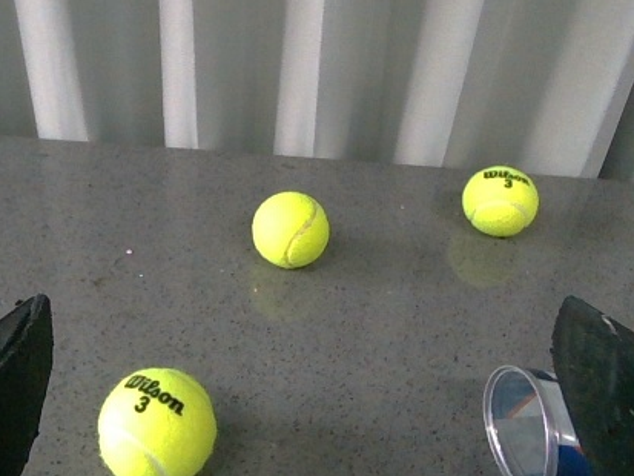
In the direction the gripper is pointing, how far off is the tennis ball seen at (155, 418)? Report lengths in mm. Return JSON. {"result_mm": 149}
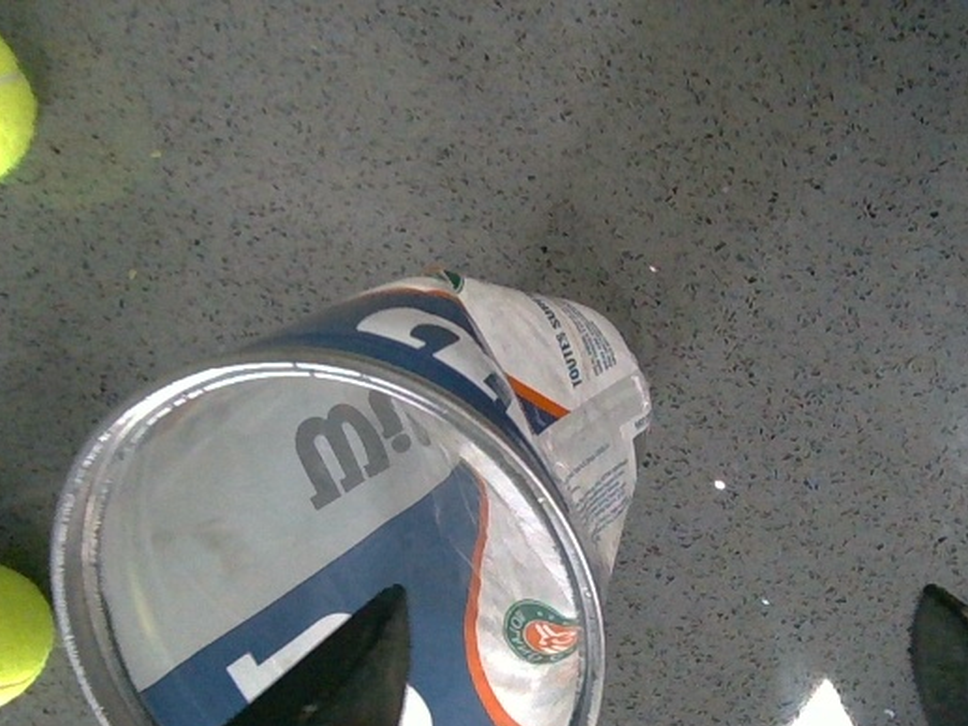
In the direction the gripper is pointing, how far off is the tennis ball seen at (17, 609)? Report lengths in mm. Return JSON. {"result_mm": 168}
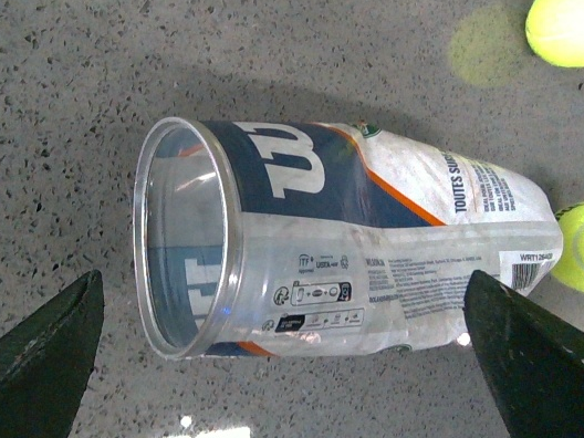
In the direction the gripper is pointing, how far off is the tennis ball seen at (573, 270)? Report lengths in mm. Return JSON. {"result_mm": 173}
